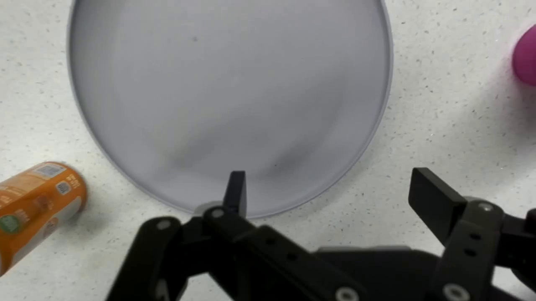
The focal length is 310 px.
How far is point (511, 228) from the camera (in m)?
0.113
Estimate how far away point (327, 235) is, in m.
0.310
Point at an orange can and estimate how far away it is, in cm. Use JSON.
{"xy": [43, 195], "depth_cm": 23.4}
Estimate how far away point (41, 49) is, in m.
0.251
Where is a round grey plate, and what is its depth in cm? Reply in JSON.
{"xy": [226, 86], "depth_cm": 26.3}
